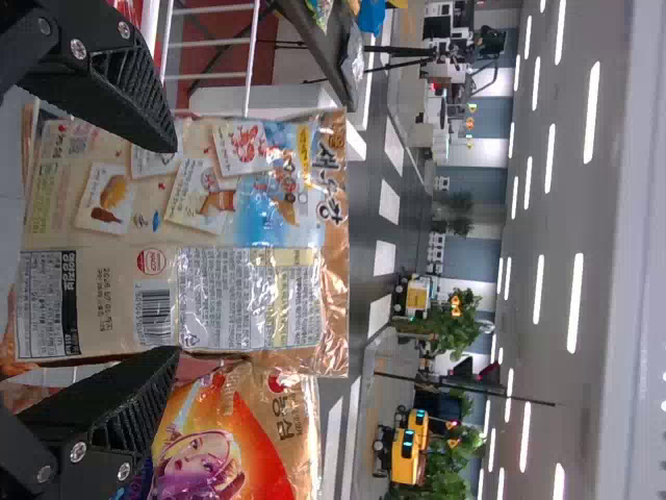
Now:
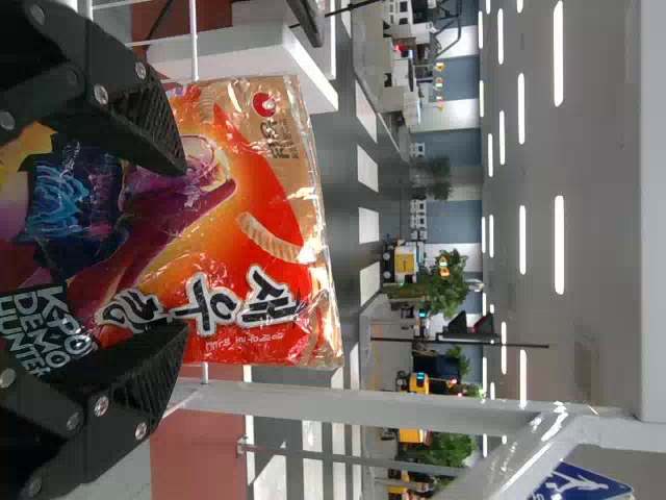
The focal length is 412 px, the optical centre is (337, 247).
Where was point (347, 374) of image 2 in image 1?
[345, 408]
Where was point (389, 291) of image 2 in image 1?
[398, 324]
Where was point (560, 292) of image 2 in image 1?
[571, 350]
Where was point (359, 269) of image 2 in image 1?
[370, 301]
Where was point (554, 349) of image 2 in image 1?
[559, 408]
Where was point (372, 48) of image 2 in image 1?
[407, 87]
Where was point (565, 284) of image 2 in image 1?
[577, 344]
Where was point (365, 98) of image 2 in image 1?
[395, 132]
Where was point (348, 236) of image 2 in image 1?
[362, 269]
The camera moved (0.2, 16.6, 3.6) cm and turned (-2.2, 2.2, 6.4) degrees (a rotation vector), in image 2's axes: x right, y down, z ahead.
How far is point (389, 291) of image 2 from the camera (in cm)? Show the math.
Same point in image 1: (398, 324)
Lens distortion: small
With the camera's turn undone = (398, 324) rotated by (2.2, -2.2, -6.4) degrees = (389, 301)
Parallax in y = 301 - 291 = 10 px
Pixels from centre = 301 - 247 = 54 px
Depth = (focal length × move down - pixels from centre × move ahead) / parallax = (412 × 16.6 - 54 × 3.6) / 10 = (6839.2 - 194.4) / 10 = 6644.8 / 10 = 664.5 cm
